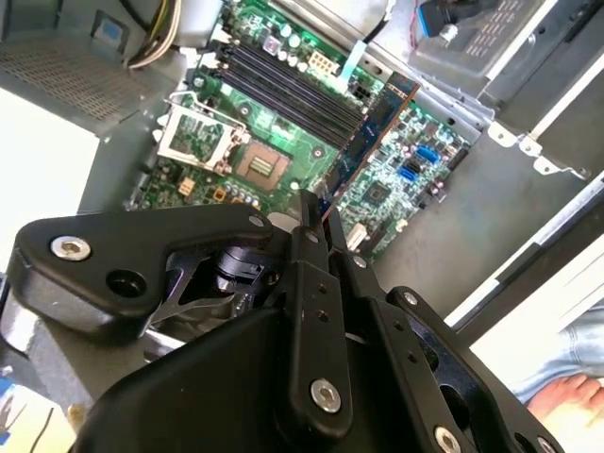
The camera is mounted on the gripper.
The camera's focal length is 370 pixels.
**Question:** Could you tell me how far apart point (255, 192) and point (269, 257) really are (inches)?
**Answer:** roughly 10.1 in

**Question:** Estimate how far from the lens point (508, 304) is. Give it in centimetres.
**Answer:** roughly 23.3 cm

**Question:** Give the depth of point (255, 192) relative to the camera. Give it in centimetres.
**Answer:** roughly 36.3 cm

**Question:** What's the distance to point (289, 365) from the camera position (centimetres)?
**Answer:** roughly 6.7 cm

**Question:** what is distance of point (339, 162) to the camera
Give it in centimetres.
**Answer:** roughly 15.3 cm

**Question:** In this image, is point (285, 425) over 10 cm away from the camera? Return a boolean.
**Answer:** false

